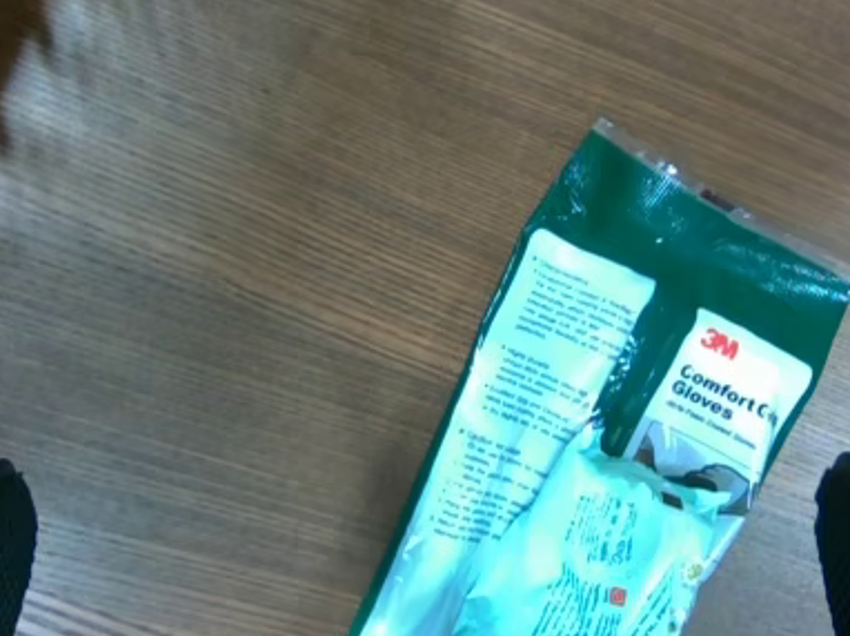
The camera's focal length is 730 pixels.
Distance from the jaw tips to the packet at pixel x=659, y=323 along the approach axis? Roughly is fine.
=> 16 centimetres
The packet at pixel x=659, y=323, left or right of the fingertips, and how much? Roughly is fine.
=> Right by 8 centimetres
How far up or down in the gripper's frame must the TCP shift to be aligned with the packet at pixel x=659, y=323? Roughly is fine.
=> Down by 7 centimetres
